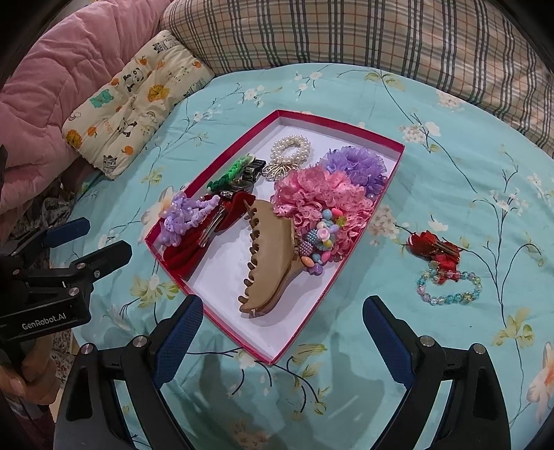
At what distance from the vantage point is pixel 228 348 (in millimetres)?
169

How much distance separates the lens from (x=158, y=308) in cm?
20.2

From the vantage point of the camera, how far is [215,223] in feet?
0.752

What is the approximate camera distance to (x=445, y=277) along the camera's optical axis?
16.5cm

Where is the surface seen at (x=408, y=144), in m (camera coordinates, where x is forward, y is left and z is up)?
(0.250, -0.187, 0.137)

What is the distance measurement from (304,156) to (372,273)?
0.170 meters

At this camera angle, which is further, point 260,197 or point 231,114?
point 231,114

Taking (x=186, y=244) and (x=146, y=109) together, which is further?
(x=146, y=109)

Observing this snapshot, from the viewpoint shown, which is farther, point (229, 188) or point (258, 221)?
point (229, 188)

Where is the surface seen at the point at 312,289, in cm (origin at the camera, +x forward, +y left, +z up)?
(18.9, -2.9, -4.7)

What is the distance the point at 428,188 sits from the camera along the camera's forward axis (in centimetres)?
22.2

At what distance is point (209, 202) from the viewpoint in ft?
0.706

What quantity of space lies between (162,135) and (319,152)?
38.6 cm

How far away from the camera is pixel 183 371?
16.0 centimetres

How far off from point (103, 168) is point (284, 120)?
1.493 ft

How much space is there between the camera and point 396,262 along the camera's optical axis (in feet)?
0.618

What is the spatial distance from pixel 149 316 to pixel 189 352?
67mm

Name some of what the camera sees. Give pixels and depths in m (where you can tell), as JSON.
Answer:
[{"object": "red-rimmed box", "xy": [216, 277], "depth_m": 0.214}, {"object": "pink quilt", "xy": [52, 69]}, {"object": "coloured bead bracelet", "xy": [450, 287]}, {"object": "red clip", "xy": [435, 249], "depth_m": 0.173}]
